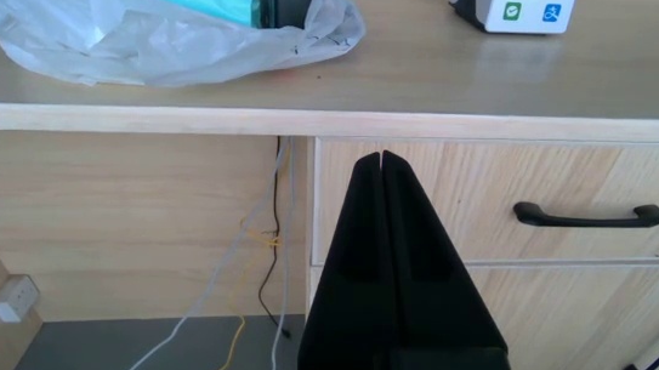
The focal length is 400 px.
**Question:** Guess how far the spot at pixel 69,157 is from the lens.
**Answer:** 79.4 centimeters

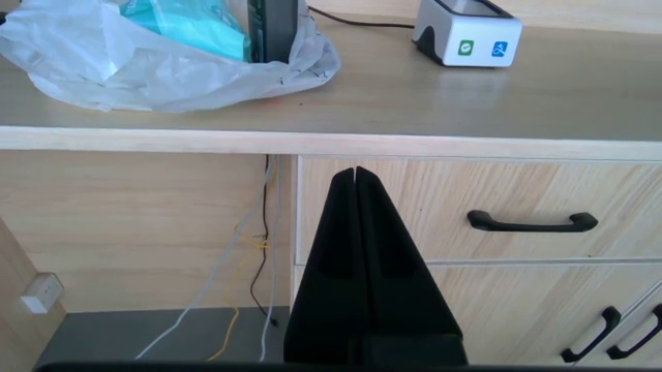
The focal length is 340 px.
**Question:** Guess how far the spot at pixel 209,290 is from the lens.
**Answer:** 109.2 centimeters

